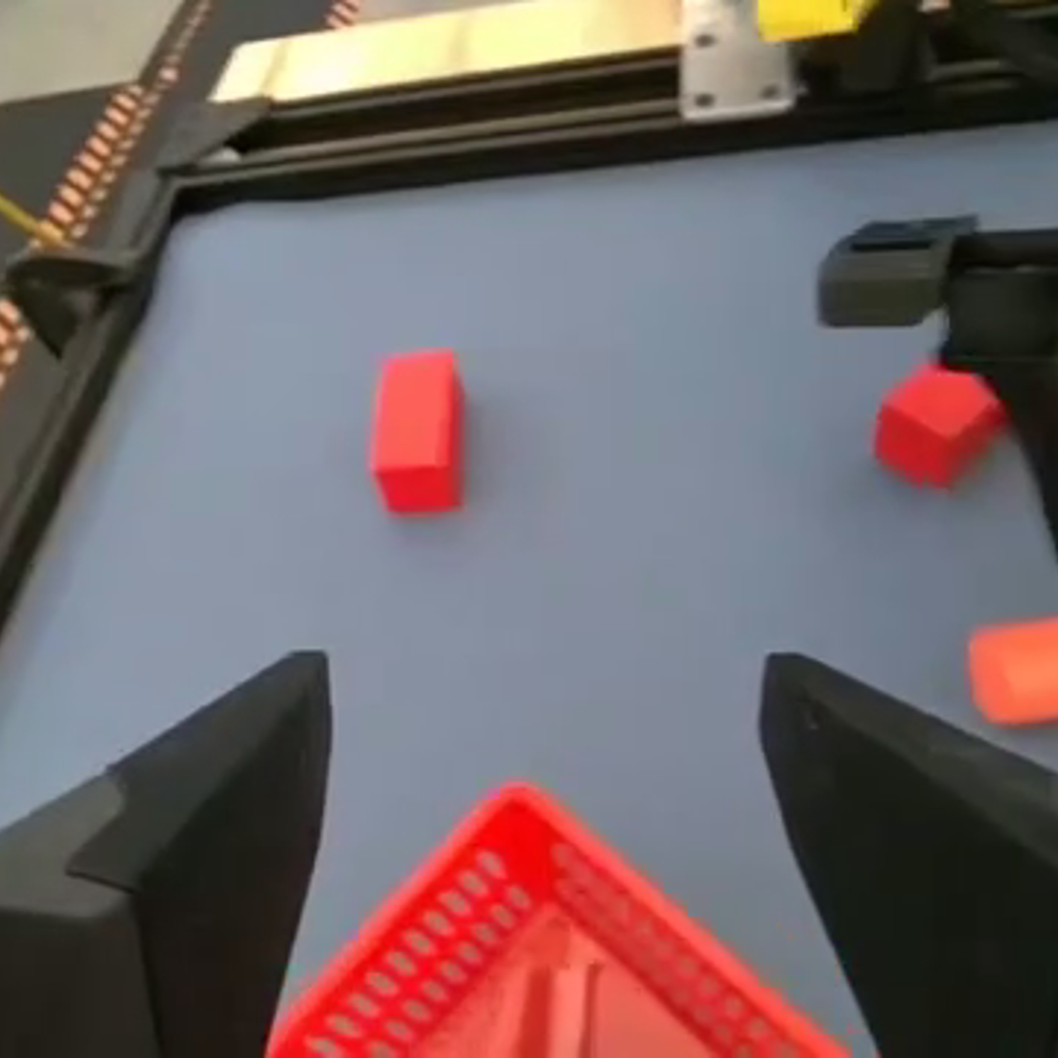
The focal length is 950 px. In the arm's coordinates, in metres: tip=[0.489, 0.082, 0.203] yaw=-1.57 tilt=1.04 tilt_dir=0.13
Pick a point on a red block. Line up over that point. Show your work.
Red block: at (415, 398)
Going straight down, the gripper lands at: (661, 1051)
Error right in the image ≈ -0.063 m
Error up in the image ≈ 0.226 m
Image right, in the arm's axes = (cos(yaw), sin(yaw)) = (cos(-1.57), sin(-1.57)) = (0.001, -1.000)
Image up, in the arm's axes = (-sin(yaw), cos(yaw)) = (1.000, 0.001)
Move = error right × image right + error up × image up = -0.063 × (0.001, -1.000) + 0.226 × (1.000, 0.001) = (0.226, 0.063) m
New position = tip + move = (0.489, 0.082) + (0.226, 0.063) = (0.715, 0.145) m
Distance to move = √(0.226² + 0.063²) = 0.235 m
Lined up before moving (within 0.02 m)? 0.235 ≥ 0.02, so no
